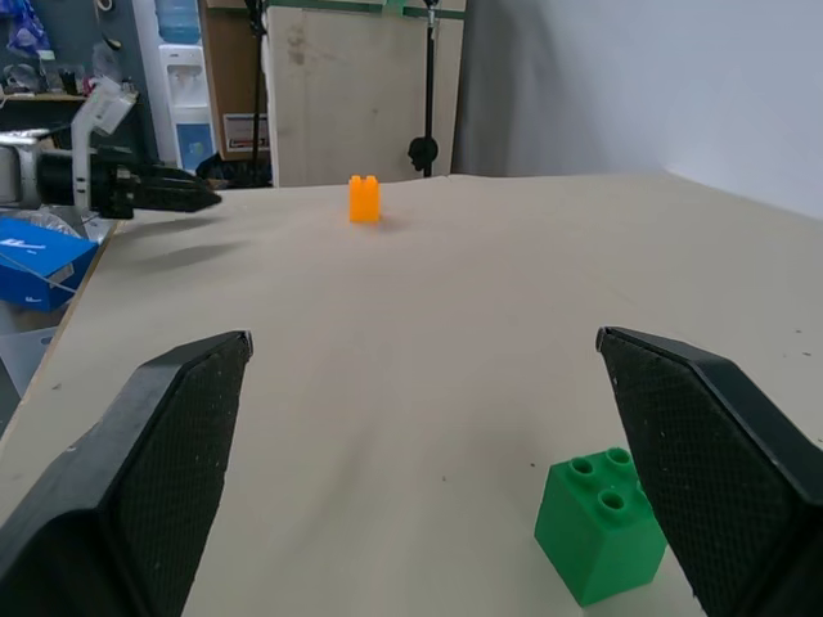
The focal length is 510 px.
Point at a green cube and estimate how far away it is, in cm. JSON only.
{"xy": [598, 532], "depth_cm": 15.5}
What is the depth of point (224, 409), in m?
0.09
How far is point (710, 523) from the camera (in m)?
0.07
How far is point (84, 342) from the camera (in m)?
0.32
